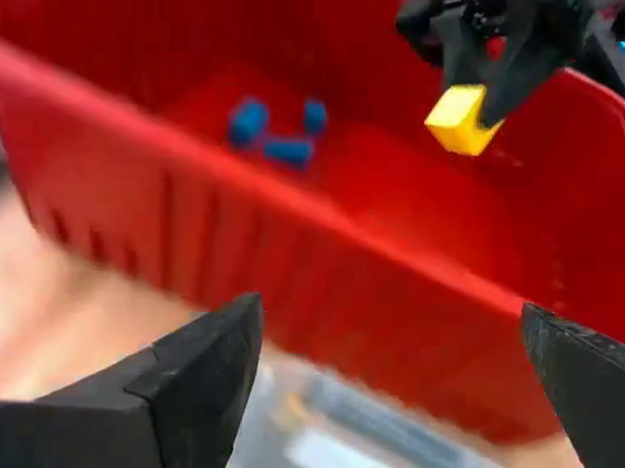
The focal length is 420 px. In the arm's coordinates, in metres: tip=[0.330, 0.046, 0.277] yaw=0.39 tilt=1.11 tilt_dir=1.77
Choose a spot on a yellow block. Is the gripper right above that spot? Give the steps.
Yellow block: at (455, 129)
Where the gripper would land: below the image
Gap right in the image ≈ 0.080 m
Gap up in the image ≈ 0.185 m
Image right, in the arm's axes = (cos(yaw), sin(yaw)) = (cos(0.39), sin(0.39)) = (0.925, 0.380)
Image up, in the arm's axes = (-sin(yaw), cos(yaw)) = (-0.380, 0.925)
Move = gap right × image right + gap up × image up = 0.080 × (0.925, 0.380) + 0.185 × (-0.380, 0.925) = (0.004, 0.202) m
New position = tip + move = (0.330, 0.046) + (0.004, 0.202) = (0.334, 0.248) m
Length of the move = √(0.004² + 0.202²) = 0.202 m
Lined up (within 0.02 m)? 0.202 ≥ 0.02, so no
